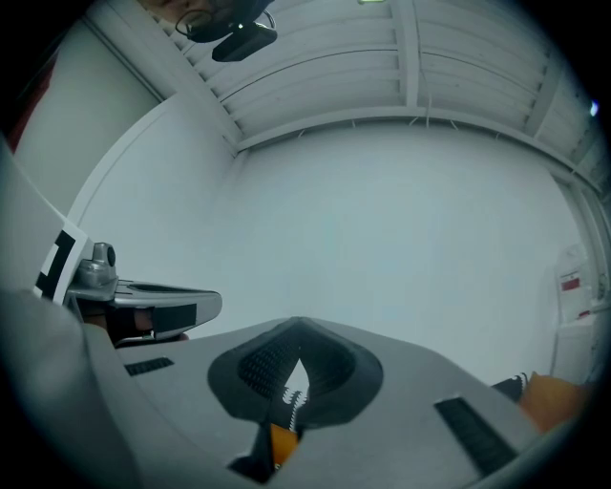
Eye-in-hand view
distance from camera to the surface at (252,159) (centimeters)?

~114.5cm

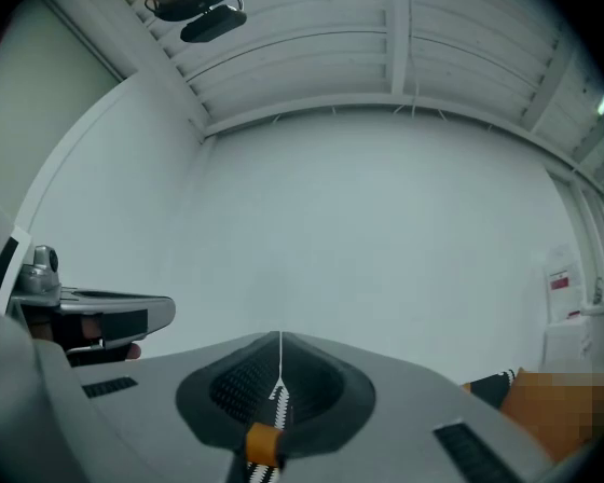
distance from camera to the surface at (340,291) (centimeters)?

~78.1cm

